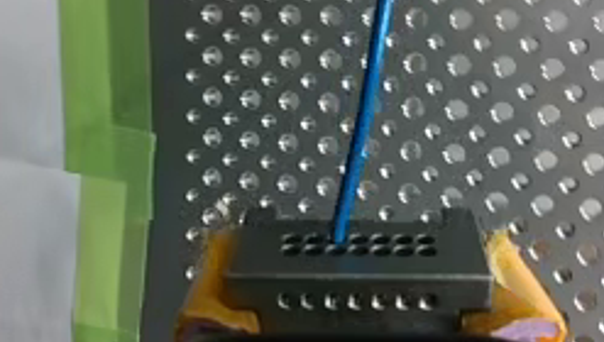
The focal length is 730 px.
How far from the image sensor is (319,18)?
34.2 centimetres

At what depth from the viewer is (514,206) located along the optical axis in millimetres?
326

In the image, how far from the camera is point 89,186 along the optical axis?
0.395 meters

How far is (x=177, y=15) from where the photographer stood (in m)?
0.364

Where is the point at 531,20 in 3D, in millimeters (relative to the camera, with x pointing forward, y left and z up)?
(311, -99, 65)

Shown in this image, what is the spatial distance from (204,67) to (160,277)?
11.2cm

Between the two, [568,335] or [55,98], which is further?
[55,98]

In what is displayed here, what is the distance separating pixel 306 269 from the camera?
0.379 ft

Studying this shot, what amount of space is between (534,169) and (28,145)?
0.860 feet

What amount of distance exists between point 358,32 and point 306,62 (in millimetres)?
28

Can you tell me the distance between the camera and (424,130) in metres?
0.334

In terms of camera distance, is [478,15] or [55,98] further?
[55,98]

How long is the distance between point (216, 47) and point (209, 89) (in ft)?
0.068

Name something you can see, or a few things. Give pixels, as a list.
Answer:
- dark grey connector (358, 255)
- blue cable (377, 47)

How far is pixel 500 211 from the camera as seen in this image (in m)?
0.328

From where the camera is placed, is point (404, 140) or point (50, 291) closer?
point (404, 140)

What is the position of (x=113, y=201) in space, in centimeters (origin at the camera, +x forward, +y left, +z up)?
(39.1, 9.8, -1.6)

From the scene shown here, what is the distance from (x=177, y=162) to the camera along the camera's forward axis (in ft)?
1.234
